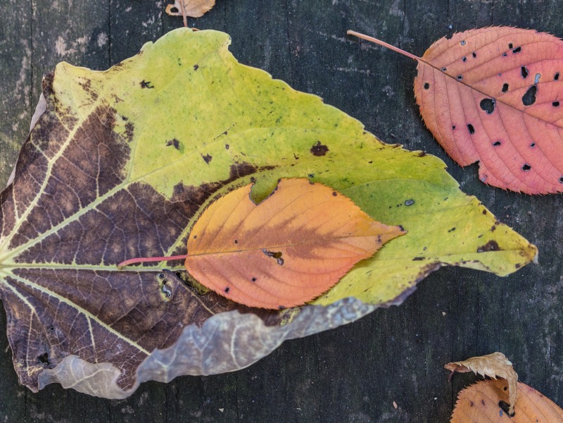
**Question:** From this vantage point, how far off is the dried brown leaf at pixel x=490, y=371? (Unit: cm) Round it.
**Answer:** 26 cm.

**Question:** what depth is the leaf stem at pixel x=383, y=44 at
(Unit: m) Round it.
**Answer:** 0.26 m.

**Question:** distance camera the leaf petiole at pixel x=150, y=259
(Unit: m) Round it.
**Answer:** 0.24 m.

